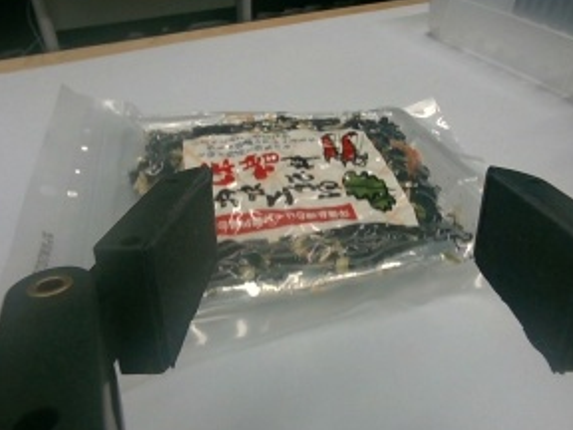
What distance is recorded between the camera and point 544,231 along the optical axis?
77 millimetres

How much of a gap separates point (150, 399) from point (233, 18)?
2.063 m

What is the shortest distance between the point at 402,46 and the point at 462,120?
0.158m

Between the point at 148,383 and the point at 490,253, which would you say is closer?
the point at 490,253

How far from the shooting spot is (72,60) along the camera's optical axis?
417 millimetres

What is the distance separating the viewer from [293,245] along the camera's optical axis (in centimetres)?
20.9

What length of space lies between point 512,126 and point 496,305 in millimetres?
200

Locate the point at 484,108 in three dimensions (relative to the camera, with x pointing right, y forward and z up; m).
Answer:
(0.174, 0.364, 0.093)

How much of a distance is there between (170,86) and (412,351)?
285 millimetres

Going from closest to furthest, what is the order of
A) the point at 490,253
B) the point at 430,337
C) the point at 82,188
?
the point at 490,253, the point at 430,337, the point at 82,188

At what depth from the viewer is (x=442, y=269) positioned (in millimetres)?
224

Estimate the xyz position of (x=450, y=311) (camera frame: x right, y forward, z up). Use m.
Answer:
(0.080, 0.204, -0.047)

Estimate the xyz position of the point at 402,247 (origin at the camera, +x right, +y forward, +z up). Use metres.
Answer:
(0.059, 0.214, -0.017)

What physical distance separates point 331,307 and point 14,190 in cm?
19.1

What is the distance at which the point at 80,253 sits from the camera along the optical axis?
221mm

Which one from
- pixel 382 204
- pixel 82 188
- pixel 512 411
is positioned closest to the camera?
pixel 512 411

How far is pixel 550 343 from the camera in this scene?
76 millimetres

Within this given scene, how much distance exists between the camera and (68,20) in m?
1.524

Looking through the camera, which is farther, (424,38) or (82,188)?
(424,38)

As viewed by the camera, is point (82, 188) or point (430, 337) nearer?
point (430, 337)

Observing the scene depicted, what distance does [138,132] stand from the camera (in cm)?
30.8

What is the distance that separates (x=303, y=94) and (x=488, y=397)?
0.270 metres

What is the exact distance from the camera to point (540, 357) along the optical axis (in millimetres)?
186
